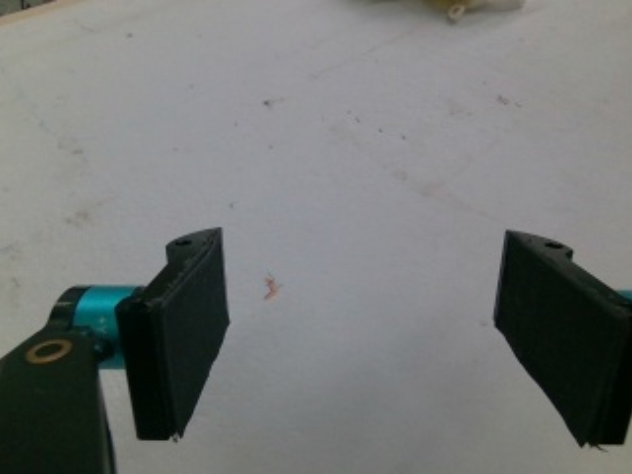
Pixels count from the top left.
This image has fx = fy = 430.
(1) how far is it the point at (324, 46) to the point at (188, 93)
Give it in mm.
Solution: 107 millimetres.
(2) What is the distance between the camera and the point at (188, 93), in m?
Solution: 0.28 metres.
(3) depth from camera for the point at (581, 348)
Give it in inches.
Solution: 3 inches.
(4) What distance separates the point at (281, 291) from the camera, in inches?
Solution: 7 inches.
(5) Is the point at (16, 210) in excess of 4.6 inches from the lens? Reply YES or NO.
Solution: YES.
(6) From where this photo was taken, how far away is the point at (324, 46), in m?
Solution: 0.32 metres.
